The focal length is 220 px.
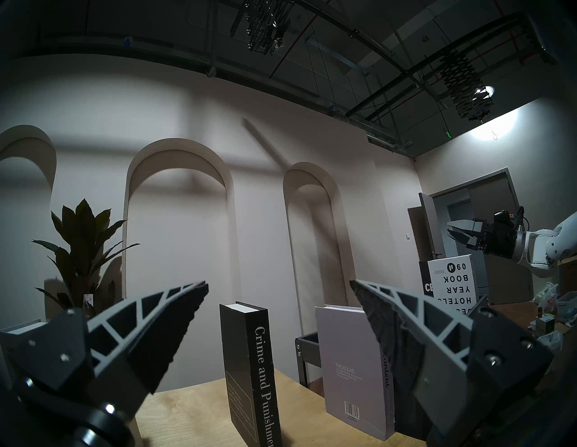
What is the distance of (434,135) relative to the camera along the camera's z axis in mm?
5091

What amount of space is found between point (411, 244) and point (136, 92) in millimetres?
4066

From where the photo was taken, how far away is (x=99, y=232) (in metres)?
1.068

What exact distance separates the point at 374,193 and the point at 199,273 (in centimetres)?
235.6

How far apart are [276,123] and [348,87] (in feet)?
11.047

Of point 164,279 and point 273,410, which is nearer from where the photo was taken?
point 273,410

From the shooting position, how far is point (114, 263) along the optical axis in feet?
4.092

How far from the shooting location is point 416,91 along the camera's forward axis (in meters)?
4.579

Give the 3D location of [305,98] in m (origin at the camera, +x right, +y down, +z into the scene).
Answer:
(0.294, -1.558, 2.660)

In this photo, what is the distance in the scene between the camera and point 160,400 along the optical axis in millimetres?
493

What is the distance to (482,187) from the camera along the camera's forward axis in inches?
129.42

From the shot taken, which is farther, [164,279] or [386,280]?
[386,280]

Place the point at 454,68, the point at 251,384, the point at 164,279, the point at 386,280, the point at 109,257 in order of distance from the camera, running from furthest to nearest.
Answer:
the point at 386,280
the point at 454,68
the point at 164,279
the point at 109,257
the point at 251,384

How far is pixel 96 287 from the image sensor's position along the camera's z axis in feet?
3.791

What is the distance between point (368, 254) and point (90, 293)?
253.0cm

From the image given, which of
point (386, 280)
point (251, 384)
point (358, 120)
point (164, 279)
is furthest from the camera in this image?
point (358, 120)

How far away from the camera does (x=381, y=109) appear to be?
3.838 meters

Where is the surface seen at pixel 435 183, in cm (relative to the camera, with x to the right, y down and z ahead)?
(294.8, -73.2, 392.4)

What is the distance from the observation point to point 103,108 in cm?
140.8

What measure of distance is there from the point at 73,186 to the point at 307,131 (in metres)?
2.267

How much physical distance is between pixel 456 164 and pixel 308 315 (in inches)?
150.29

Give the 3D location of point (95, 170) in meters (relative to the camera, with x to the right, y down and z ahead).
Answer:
(-1.266, -0.350, 1.305)

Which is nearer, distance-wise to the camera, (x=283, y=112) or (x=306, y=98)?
(x=283, y=112)
